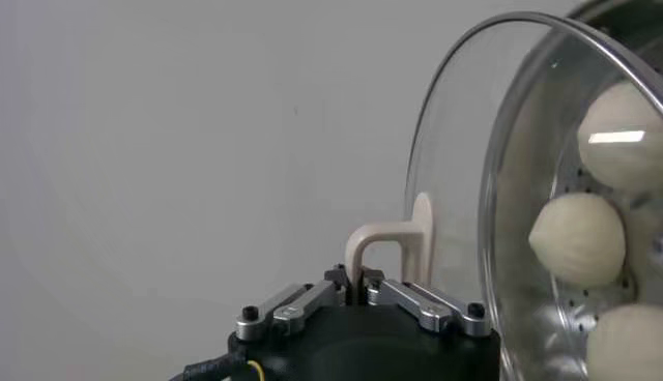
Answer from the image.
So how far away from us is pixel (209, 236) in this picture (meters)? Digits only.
0.582
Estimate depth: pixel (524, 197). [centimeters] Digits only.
35.8
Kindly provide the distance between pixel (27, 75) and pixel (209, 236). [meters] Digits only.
0.409
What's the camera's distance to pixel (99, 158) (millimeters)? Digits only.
579
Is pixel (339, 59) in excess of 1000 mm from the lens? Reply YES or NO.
NO.
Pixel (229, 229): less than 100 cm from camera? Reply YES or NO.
YES.
